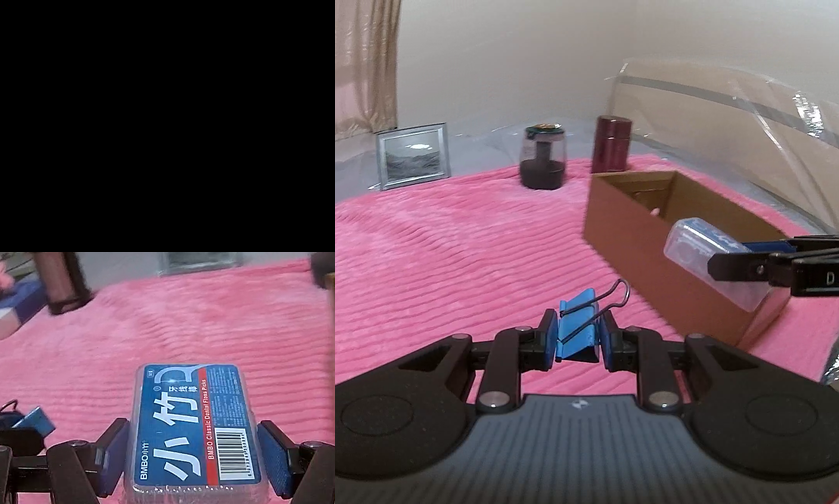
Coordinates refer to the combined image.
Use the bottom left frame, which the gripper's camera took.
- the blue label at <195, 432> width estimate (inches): 1.7
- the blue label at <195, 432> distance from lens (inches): 5.2
